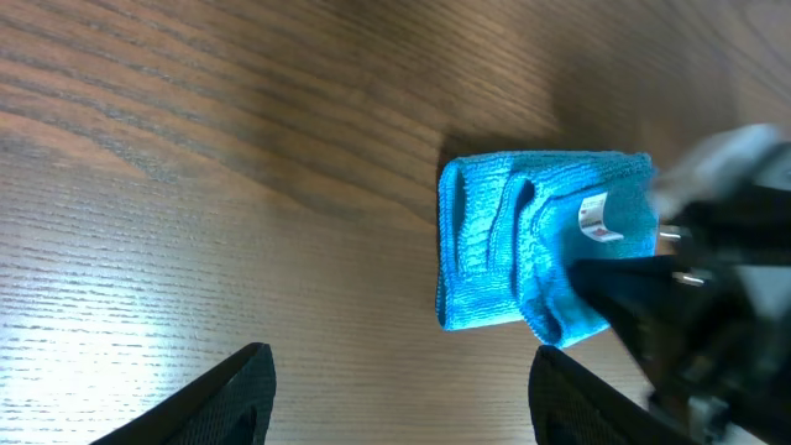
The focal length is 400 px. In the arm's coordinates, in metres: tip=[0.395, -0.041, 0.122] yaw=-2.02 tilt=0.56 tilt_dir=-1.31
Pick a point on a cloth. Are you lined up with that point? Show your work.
Cloth: at (512, 193)
Spot straight below the gripper: (290, 261)
Error right in the image: about 0.118 m
Error up in the image: about 0.038 m
Image right, in the arm's axes = (cos(yaw), sin(yaw)) = (cos(-2.02), sin(-2.02)) = (-0.434, -0.901)
Image up, in the arm's axes = (-sin(yaw), cos(yaw)) = (0.901, -0.434)
Move = error right * image right + error up * image up = 0.118 * (-0.434, -0.901) + 0.038 * (0.901, -0.434) = (-0.017, -0.123) m
Goal = tip + move = (0.395, -0.041) + (-0.017, -0.123) = (0.378, -0.164) m
Length of the move = sqrt((-0.017)^2 + (-0.123)^2) = 0.124 m
Lined up (within 0.02 m)? 0.124 >= 0.02, so no
